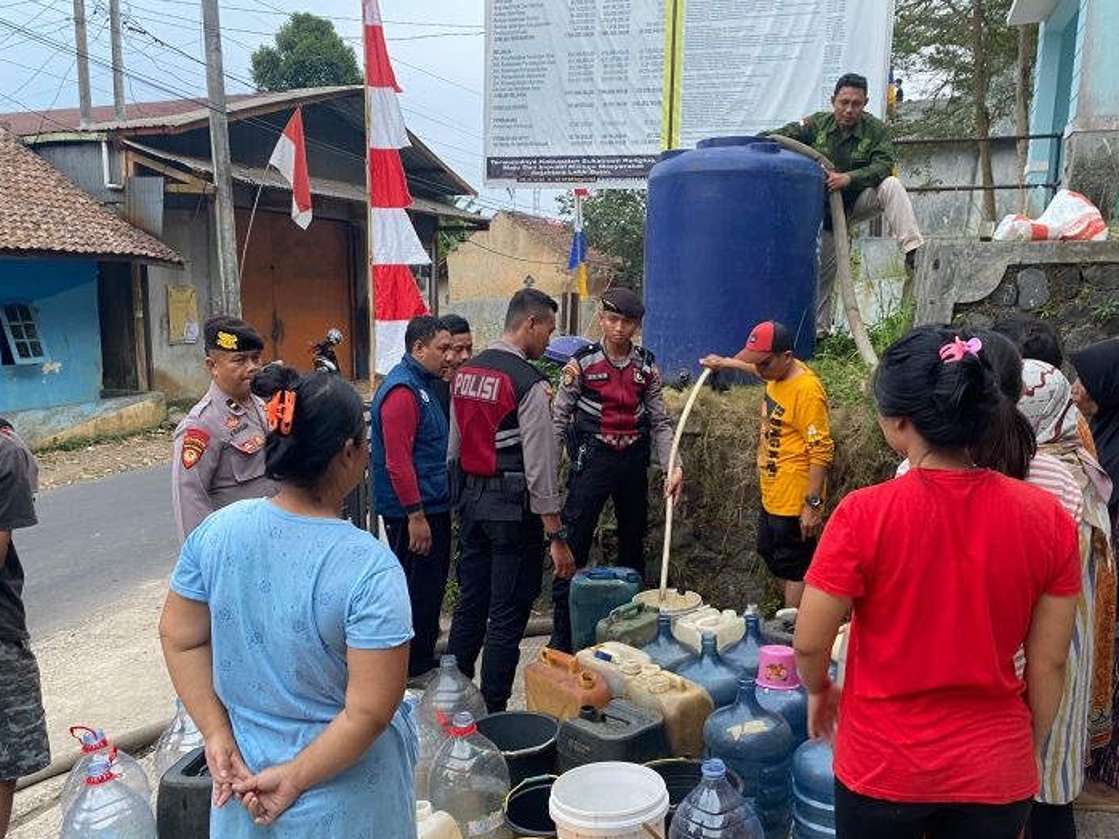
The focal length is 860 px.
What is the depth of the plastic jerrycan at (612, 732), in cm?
288.1
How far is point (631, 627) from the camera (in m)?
3.768
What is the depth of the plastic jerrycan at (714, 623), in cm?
364.1
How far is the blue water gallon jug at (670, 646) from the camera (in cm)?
359.4
